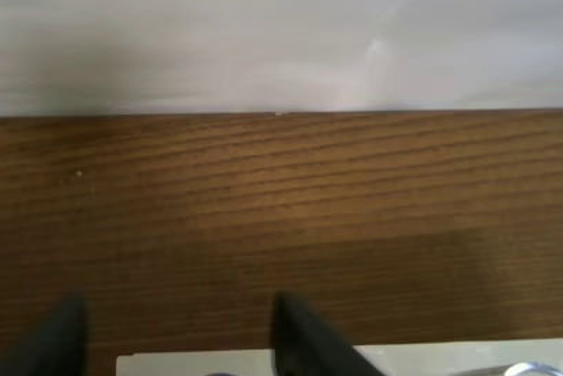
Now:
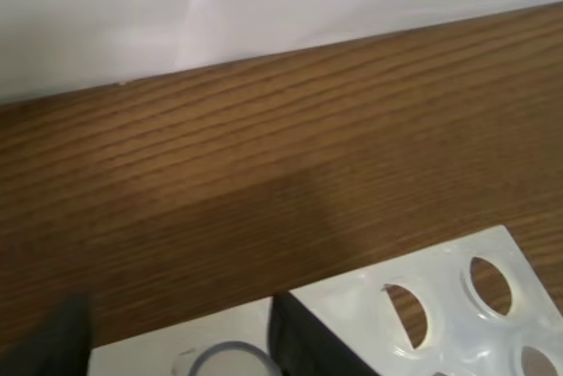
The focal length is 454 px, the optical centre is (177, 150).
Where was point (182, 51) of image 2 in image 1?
[342, 92]
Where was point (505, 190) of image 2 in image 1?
out of view
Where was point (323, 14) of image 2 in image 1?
[492, 79]
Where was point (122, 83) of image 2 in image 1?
[277, 113]
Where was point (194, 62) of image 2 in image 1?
[350, 105]
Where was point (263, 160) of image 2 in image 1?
[411, 213]
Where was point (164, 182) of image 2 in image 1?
[311, 215]
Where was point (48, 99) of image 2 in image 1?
[207, 117]
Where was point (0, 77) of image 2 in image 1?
[173, 89]
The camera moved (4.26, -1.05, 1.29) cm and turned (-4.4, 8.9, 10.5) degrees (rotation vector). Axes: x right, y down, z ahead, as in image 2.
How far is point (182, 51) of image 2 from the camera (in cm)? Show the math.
In image 1: (342, 92)
Lens distortion: small
Corrected for the turn = (342, 92) rotated by (4.4, -8.9, -10.5) degrees = (252, 37)
Disparity in x = 252 - 182 = 70 px
Pixels from centre = 252 - 177 = 75 px
Depth = (focal length * move right - pixels from centre * move ahead) / disparity = (454 * 4.26 - 75 * 1.29) / 70 = (1934.04 - 96.75) / 70 = 1837.29 / 70 = 26.2 cm
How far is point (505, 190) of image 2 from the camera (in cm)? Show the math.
In image 1: out of view, so can't triangulate
Depth ~ 25.6 cm
